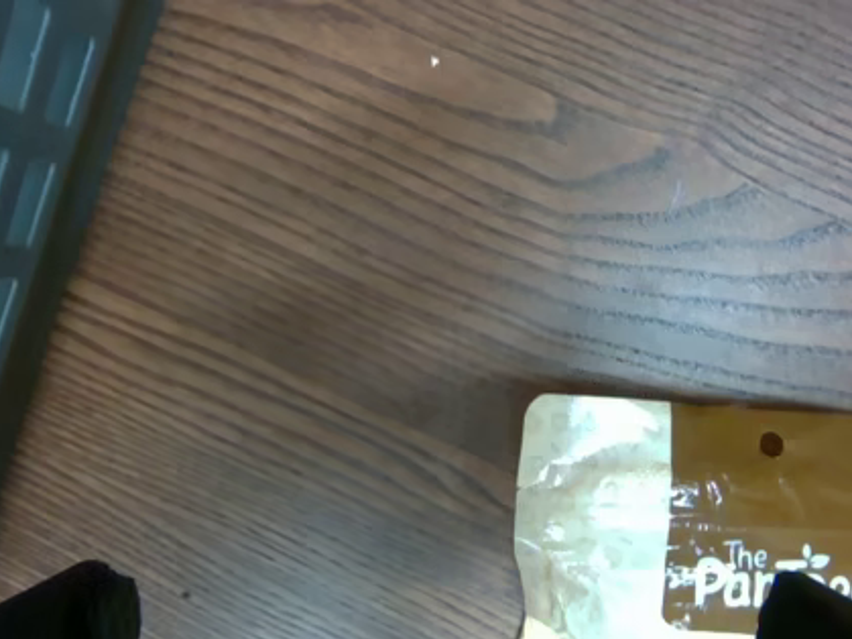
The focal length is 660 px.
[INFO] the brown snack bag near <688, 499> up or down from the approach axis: Down
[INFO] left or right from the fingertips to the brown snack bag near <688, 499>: Right
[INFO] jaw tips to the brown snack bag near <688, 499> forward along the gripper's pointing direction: 84 mm
